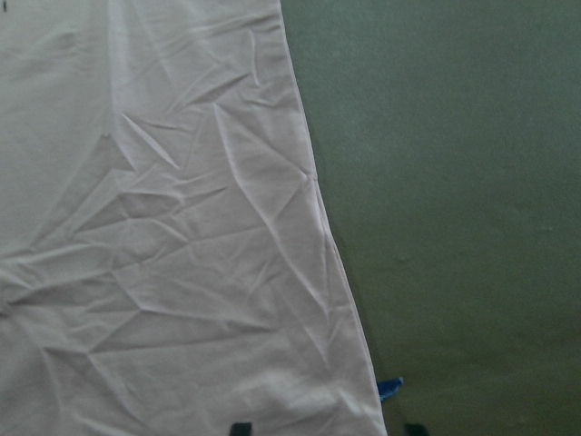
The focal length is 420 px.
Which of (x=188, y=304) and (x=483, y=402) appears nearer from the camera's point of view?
(x=483, y=402)

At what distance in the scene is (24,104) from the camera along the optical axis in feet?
0.85

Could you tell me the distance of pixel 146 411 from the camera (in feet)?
0.64

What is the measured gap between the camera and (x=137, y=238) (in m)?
0.23

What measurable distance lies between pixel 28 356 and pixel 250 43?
0.699 ft

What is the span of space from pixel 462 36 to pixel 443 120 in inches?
2.34

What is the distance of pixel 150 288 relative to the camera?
0.21 metres

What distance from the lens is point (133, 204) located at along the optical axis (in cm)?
23.1

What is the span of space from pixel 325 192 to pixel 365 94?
2.55 inches

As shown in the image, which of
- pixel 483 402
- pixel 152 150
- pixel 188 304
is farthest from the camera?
pixel 152 150

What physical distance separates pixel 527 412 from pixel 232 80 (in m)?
0.23

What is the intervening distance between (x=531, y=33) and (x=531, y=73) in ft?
0.10

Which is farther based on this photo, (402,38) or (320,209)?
(402,38)

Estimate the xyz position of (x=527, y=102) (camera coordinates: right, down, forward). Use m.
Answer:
(0.131, -0.063, 0.232)

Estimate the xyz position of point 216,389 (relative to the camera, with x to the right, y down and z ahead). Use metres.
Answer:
(-0.035, 0.081, 0.196)

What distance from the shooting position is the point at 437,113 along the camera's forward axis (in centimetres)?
23.5

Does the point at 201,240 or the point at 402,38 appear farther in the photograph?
the point at 402,38

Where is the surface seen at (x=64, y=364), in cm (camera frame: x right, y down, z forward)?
(-11.2, 7.3, 20.5)

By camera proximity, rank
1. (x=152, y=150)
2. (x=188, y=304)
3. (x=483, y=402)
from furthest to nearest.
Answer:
(x=152, y=150)
(x=188, y=304)
(x=483, y=402)

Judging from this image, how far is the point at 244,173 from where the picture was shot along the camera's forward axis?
0.761 feet

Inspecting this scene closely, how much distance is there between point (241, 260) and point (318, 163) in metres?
0.07

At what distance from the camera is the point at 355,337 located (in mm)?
198

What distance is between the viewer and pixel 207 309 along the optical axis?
20.9 centimetres
